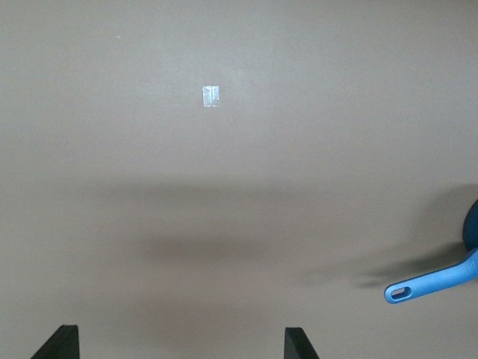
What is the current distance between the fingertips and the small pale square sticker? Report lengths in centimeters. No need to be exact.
about 42cm

